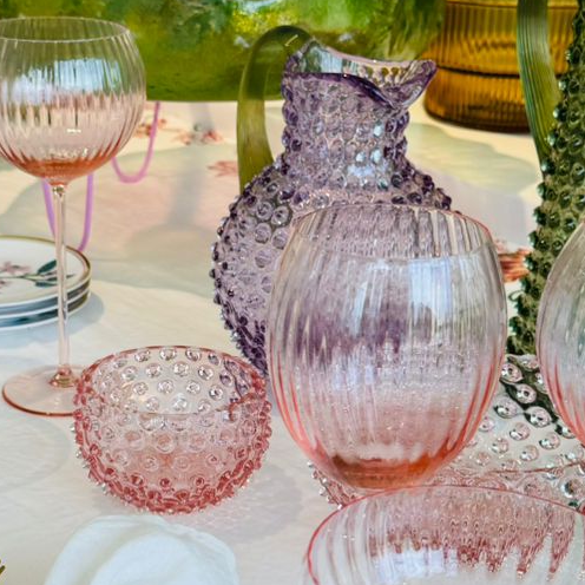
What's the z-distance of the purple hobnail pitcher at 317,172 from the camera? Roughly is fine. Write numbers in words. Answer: ninety-one centimetres
